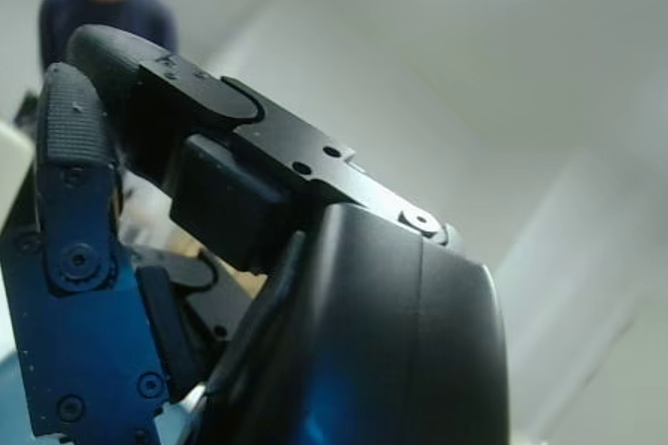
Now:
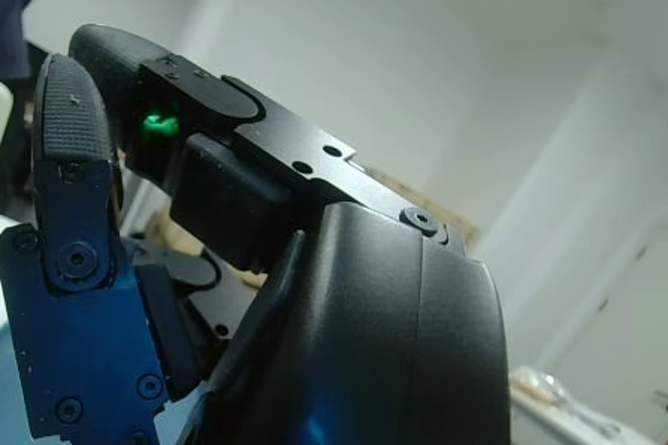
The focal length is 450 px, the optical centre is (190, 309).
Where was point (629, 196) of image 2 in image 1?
[609, 269]
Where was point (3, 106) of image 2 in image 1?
[22, 157]
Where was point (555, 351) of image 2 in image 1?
[547, 418]
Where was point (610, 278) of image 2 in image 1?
[594, 348]
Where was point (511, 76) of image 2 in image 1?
[491, 155]
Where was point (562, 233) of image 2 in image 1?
[545, 303]
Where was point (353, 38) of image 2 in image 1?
[343, 114]
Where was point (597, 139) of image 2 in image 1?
[574, 215]
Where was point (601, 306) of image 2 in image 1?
[587, 376]
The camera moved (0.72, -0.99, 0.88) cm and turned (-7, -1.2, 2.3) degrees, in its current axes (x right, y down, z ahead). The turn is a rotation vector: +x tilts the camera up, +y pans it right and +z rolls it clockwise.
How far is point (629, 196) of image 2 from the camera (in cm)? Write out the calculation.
In image 1: (609, 269)
Lens distortion: too large to triangulate
Estimated depth ≈ 324.1 cm
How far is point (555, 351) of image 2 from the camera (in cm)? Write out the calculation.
In image 1: (547, 418)
Lens distortion: small
Without the rotation = (547, 418) rotated by (7, 1.2, -2.3) degrees = (558, 348)
Shift in x = 558 - 555 = 3 px, too small to triangulate
Estimated depth ≈ 380.7 cm
